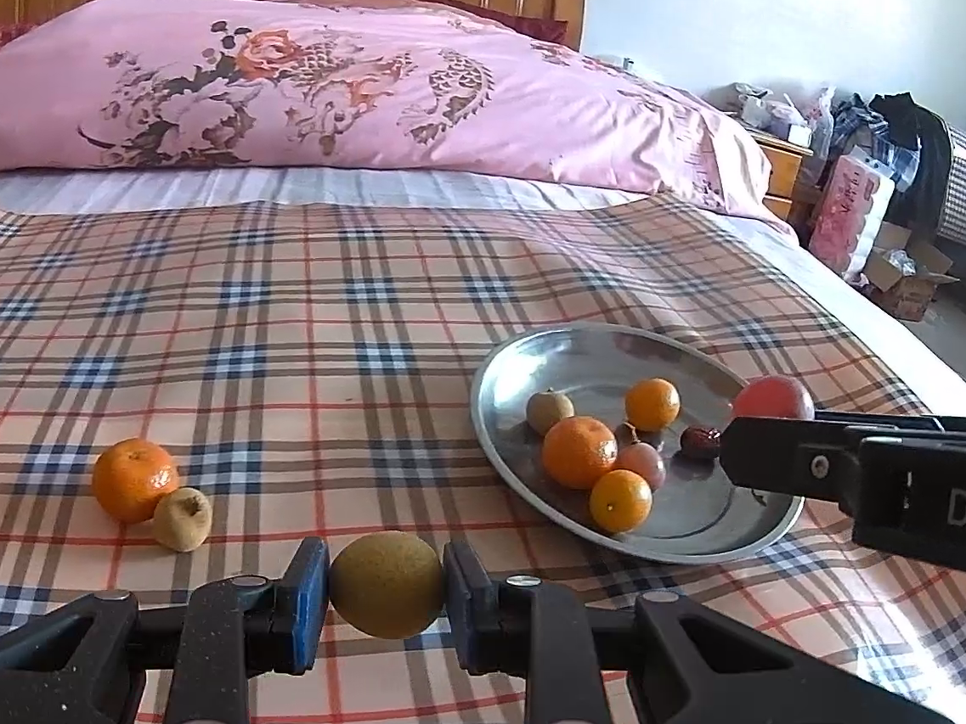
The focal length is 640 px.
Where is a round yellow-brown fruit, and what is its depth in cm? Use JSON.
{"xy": [384, 577], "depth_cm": 13.3}
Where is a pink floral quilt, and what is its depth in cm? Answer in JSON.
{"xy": [299, 93], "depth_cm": 77.6}
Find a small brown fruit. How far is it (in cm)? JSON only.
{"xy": [183, 515], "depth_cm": 27.2}
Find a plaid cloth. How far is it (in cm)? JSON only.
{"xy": [171, 306], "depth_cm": 46.4}
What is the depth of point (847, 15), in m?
1.793
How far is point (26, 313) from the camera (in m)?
0.450
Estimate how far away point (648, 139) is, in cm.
94.7
